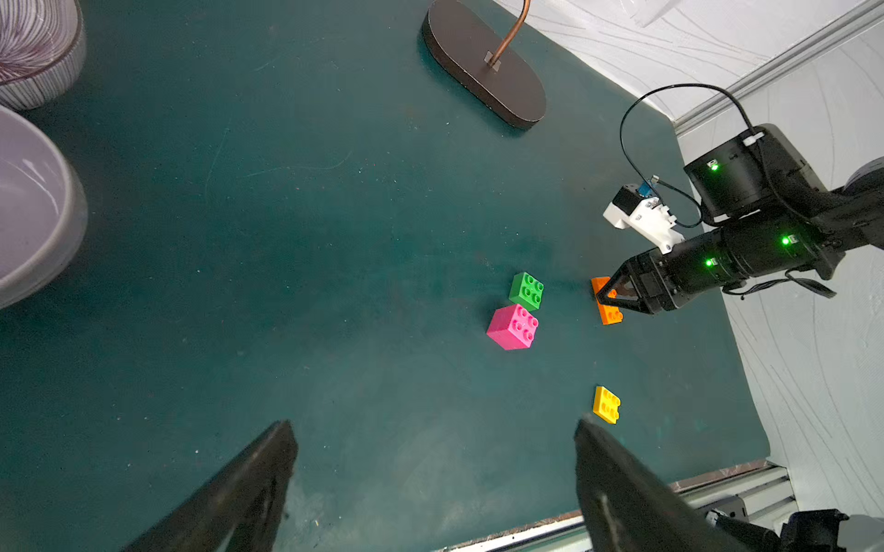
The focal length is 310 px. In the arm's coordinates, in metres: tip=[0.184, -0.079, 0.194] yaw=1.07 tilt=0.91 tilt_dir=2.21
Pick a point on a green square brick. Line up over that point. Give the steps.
Green square brick: at (526, 292)
Where the gripper would land: (331, 403)
Offset right in the image ≈ 0.200 m
Offset up in the image ≈ 0.104 m
Image right, in the arm's axes = (cos(yaw), sin(yaw)) = (cos(1.07), sin(1.07)) = (0.480, 0.877)
Image up, in the arm's axes = (-sin(yaw), cos(yaw)) = (-0.877, 0.480)
Move = offset right × image right + offset up × image up = 0.200 × (0.480, 0.877) + 0.104 × (-0.877, 0.480) = (0.005, 0.225) m
Goal = tip + move = (0.184, -0.079) + (0.005, 0.225) = (0.189, 0.146) m
Length of the move = √(0.005² + 0.225²) = 0.225 m
Lined up already (within 0.02 m)? 0.225 ≥ 0.02, so no
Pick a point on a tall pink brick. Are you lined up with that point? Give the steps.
Tall pink brick: at (514, 324)
Where the gripper would land: (331, 403)
Offset right in the image ≈ 0.163 m
Offset up in the image ≈ 0.064 m
Image right, in the arm's axes = (cos(yaw), sin(yaw)) = (cos(1.07), sin(1.07)) = (0.480, 0.877)
Image up, in the arm's axes = (-sin(yaw), cos(yaw)) = (-0.877, 0.480)
Move = offset right × image right + offset up × image up = 0.163 × (0.480, 0.877) + 0.064 × (-0.877, 0.480) = (0.022, 0.174) m
Goal = tip + move = (0.184, -0.079) + (0.022, 0.174) = (0.206, 0.095) m
Length of the move = √(0.022² + 0.174²) = 0.175 m
Lined up (within 0.02 m)? 0.175 ≥ 0.02, so no
